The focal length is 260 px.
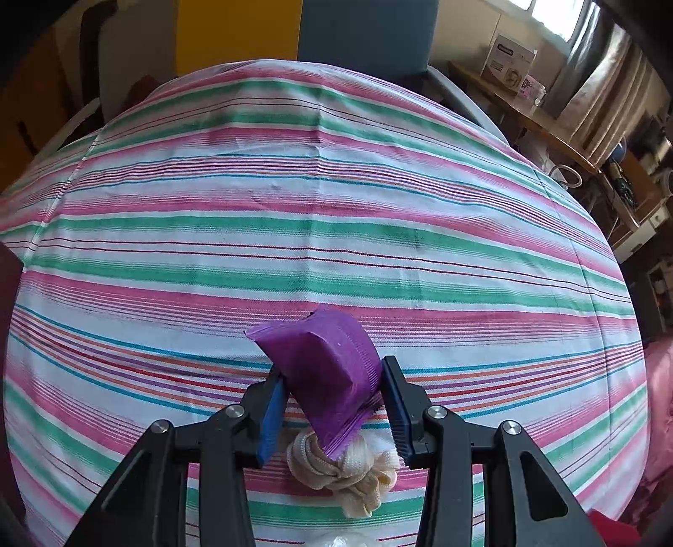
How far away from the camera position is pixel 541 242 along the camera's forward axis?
0.207m

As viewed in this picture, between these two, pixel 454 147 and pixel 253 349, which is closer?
pixel 253 349

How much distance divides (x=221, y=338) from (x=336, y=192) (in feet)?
0.440

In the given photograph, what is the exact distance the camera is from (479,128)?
0.273 metres

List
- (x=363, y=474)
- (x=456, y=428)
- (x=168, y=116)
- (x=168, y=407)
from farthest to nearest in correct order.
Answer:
(x=168, y=116), (x=168, y=407), (x=363, y=474), (x=456, y=428)

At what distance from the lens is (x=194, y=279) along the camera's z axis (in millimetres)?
146

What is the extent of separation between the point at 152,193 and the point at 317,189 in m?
0.147

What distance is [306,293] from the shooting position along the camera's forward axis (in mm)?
151

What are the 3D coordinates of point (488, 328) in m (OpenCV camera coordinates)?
(0.107, 0.024, 0.156)

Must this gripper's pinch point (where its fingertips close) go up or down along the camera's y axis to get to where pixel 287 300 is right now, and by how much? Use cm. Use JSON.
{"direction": "up", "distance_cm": 3.3}

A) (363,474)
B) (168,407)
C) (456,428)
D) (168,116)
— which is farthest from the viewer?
(168,116)

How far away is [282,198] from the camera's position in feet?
0.593

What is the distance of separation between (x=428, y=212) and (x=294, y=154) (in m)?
0.125

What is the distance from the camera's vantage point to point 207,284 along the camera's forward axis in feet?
0.480

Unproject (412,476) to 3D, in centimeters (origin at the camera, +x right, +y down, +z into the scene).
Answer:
(4.3, 9.9, 11.1)

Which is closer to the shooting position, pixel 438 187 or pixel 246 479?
pixel 246 479

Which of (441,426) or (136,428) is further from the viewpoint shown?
(136,428)

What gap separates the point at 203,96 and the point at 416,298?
302mm

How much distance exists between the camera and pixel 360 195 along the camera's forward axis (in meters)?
0.191

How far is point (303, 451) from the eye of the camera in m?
0.092

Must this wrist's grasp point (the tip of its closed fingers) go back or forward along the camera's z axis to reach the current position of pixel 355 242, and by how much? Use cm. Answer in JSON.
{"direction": "forward", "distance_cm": 4.2}

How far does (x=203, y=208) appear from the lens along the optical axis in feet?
0.560

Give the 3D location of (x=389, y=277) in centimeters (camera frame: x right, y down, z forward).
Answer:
(3.5, -1.1, 16.3)

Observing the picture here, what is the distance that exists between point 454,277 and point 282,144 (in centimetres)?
18.7

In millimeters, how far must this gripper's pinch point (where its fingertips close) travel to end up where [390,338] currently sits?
37

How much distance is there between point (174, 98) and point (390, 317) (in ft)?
1.115

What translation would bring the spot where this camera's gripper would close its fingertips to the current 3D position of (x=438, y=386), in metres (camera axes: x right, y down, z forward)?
(0.059, 0.018, 0.006)
